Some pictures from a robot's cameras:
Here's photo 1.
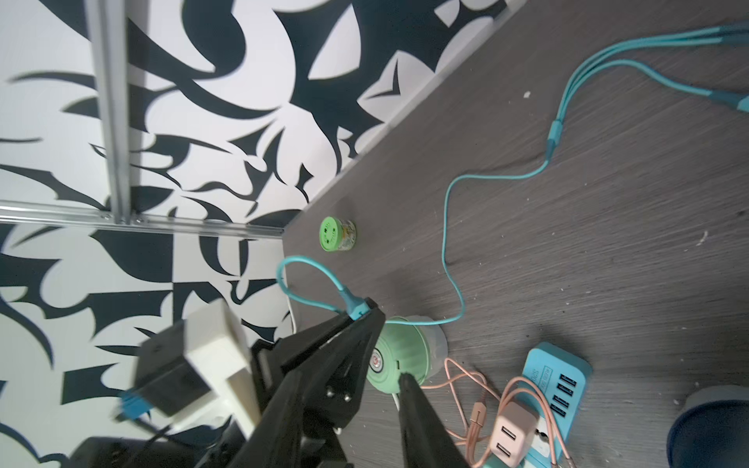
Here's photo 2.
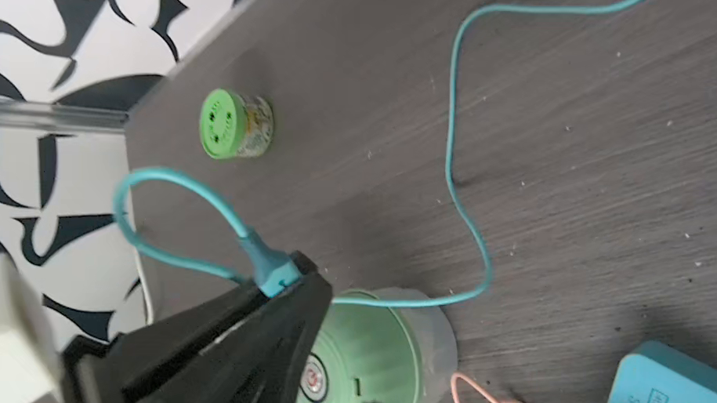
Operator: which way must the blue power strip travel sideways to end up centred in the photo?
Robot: left
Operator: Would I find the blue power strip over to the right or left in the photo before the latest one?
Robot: right
